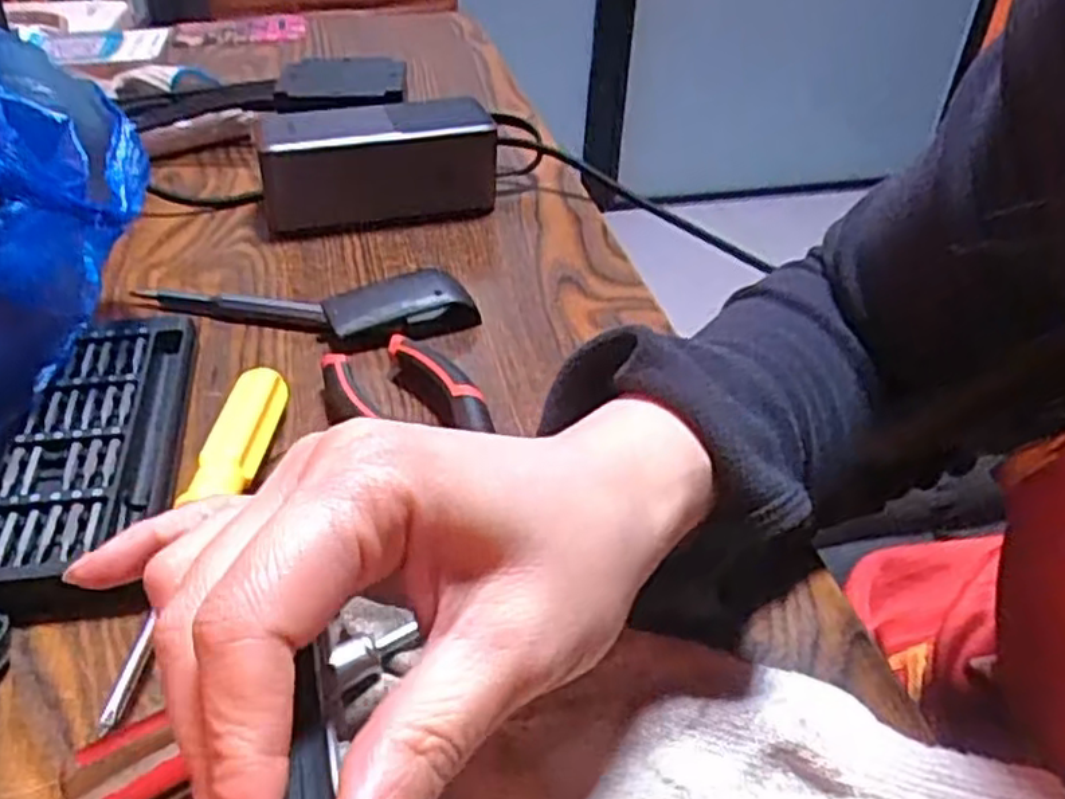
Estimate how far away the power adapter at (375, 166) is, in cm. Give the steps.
Edge pixels: (260, 177), (497, 154)
Actual span across the line of sight ~ 13.6 cm
Span in the image = sqrt((497 - 260)**2 + (177 - 154)**2) = 238 px
Focal length ~ 880 px
Distance = focal length * actual span / span in the image = 880 * 13.6 / 238 = 50.3 cm
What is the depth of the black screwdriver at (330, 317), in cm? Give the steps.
Edge pixels: (141, 302), (457, 279)
Actual span across the line of sight ~ 14.9 cm
Span in the image = sqrt((457 - 141)**2 + (302 - 279)**2) = 317 px
Distance = focal length * actual span / span in the image = 880 * 14.9 / 317 = 41.4 cm
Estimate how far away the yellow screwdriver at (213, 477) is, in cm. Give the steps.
Edge pixels: (275, 369), (96, 729)
Actual span across the line of sight ~ 13.3 cm
Span in the image = sqrt((275 - 96)**2 + (729 - 369)**2) = 402 px
Distance = focal length * actual span / span in the image = 880 * 13.3 / 402 = 29.1 cm
